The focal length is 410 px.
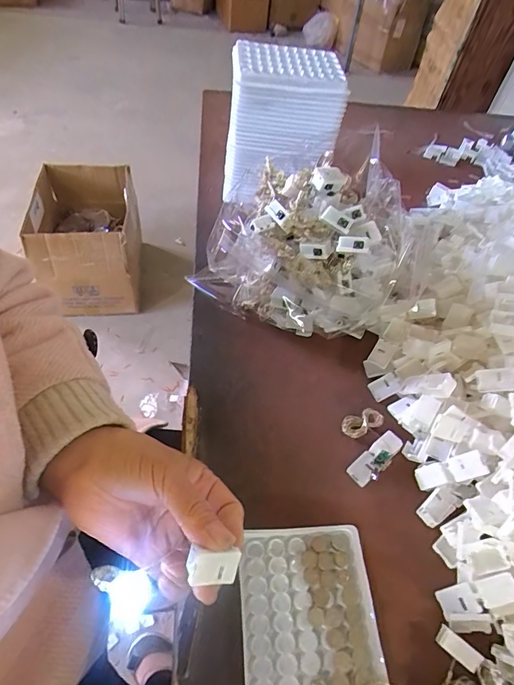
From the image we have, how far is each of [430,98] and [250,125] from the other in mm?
1285

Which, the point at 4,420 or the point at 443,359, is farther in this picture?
the point at 443,359

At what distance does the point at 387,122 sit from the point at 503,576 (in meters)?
0.821

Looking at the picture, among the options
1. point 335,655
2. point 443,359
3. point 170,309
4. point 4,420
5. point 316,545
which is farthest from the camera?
point 170,309

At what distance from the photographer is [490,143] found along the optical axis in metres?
0.738

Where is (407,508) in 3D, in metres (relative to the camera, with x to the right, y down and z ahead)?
(0.125, 0.138, 0.342)

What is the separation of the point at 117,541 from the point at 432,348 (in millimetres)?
317

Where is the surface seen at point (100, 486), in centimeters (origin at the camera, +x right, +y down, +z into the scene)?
(-9.6, 8.8, 25.0)

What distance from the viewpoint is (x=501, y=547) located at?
295 millimetres

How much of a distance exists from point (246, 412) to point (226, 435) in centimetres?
3.0

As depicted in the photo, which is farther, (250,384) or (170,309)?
(170,309)

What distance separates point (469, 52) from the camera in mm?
1113

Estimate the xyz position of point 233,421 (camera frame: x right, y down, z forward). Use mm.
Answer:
(-21, 72, 375)

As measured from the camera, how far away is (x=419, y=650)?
11.21 inches

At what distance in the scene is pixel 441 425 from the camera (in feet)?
1.140

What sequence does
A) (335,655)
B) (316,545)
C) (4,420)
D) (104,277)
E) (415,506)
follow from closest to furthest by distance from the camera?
(4,420) → (335,655) → (316,545) → (415,506) → (104,277)

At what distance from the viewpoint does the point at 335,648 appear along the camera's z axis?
27.5 centimetres

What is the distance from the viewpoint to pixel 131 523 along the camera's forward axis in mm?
263

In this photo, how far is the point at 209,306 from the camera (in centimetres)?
45.0

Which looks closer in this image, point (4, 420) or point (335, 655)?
point (4, 420)

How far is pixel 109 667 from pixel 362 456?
0.323 meters

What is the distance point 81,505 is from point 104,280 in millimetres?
1054

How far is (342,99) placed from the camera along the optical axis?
0.465 metres
